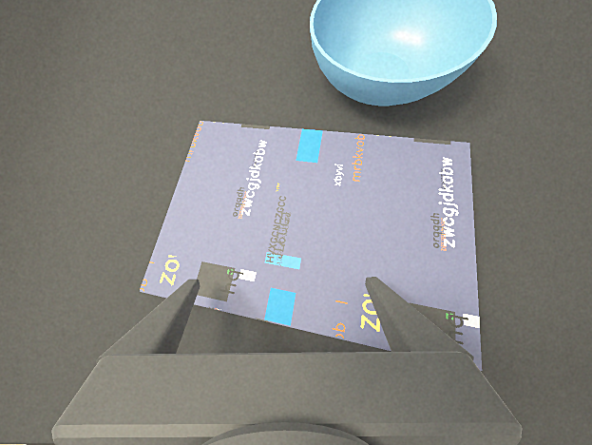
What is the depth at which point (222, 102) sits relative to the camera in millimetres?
253

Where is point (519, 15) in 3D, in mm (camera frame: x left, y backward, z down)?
(-232, -259, -216)

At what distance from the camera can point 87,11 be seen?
318 mm

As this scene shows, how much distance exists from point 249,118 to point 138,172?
0.13 meters

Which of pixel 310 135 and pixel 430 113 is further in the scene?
pixel 430 113

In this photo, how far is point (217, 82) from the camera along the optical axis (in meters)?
0.26

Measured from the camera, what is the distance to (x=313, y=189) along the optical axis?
0.646 feet

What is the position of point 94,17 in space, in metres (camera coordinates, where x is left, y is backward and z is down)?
(0.292, -0.313, -0.297)

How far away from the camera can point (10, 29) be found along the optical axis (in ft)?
1.05

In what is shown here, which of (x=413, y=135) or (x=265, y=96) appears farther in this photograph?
(x=265, y=96)

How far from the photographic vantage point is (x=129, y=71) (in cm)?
27.6

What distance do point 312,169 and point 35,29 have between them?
48.2 centimetres

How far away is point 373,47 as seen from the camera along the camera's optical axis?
25.3cm

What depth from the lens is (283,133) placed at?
0.702ft

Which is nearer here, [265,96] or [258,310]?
[258,310]

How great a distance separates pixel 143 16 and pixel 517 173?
47.3 centimetres

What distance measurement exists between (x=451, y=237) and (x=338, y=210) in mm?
80
